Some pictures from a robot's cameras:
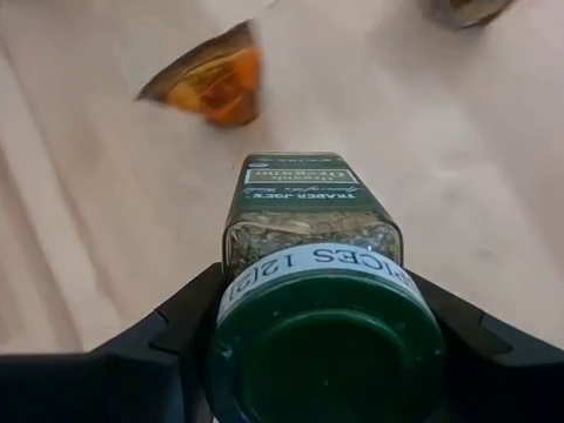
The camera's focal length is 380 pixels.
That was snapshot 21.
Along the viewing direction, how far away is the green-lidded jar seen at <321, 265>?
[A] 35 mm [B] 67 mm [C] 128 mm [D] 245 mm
[B] 67 mm
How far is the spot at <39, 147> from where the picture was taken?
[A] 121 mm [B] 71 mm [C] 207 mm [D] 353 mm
[D] 353 mm
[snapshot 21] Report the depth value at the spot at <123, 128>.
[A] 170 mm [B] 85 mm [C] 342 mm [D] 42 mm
[C] 342 mm
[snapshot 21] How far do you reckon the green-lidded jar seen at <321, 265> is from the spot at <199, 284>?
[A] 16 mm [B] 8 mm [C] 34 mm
[C] 34 mm
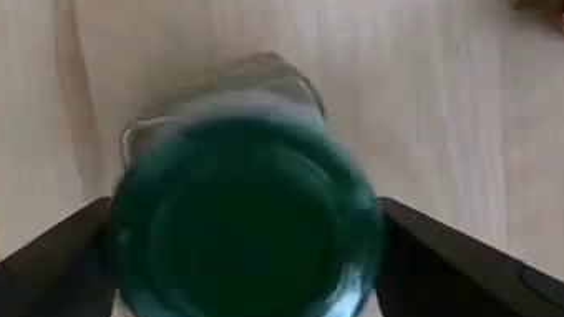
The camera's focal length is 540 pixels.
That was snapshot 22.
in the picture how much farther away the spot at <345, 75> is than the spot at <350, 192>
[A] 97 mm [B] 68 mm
[A] 97 mm
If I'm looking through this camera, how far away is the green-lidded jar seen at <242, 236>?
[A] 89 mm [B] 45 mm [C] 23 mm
[A] 89 mm
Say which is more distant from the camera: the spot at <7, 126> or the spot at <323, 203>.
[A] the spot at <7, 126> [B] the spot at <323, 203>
[A] the spot at <7, 126>
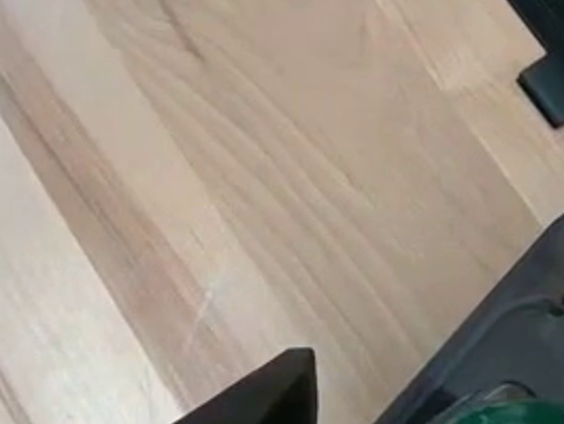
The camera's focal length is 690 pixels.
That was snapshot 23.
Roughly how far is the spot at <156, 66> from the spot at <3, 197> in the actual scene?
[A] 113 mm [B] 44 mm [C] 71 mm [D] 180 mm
[C] 71 mm
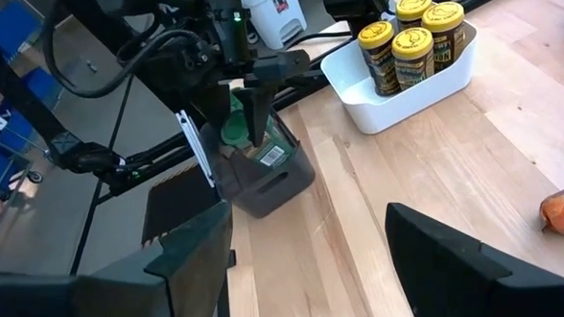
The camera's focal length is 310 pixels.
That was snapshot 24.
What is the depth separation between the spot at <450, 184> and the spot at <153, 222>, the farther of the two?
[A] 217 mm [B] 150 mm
[A] 217 mm
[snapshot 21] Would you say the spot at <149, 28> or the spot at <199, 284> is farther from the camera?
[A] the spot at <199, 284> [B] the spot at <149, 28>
[B] the spot at <149, 28>
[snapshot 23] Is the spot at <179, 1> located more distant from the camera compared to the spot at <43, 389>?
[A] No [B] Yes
[B] Yes
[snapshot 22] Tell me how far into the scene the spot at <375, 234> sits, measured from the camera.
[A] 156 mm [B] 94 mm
[B] 94 mm
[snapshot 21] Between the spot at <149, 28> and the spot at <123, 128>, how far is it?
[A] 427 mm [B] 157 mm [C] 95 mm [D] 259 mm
[C] 95 mm
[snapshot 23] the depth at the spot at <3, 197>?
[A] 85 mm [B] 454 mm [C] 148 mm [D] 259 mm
[D] 259 mm
